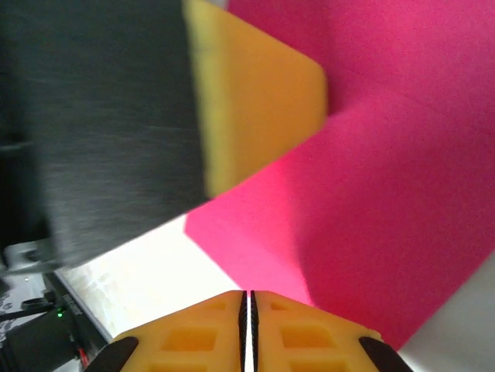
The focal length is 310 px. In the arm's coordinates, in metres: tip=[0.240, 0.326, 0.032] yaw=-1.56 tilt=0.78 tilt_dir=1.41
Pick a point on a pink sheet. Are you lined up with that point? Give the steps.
Pink sheet: pixel (368, 224)
Where the gripper would land if lowered vertically: (290, 275)
Offset right in the picture: about 0.025 m
Offset up in the picture: about 0.028 m
Picture right, in the arm's axes = (cos(yaw), sin(yaw)) = (cos(-1.56), sin(-1.56)) = (0.011, -1.000)
Picture up, in the arm's axes = (-sin(yaw), cos(yaw)) = (1.000, 0.011)
Move = offset right * picture right + offset up * picture up = 0.025 * (0.011, -1.000) + 0.028 * (1.000, 0.011) = (0.028, -0.025) m
Target = tip + move = (0.240, 0.326) + (0.028, -0.025) = (0.268, 0.301) m
Distance to move = sqrt(0.028^2 + (-0.025)^2) = 0.038 m
Lined up (within 0.02 m)? 0.038 >= 0.02, so no
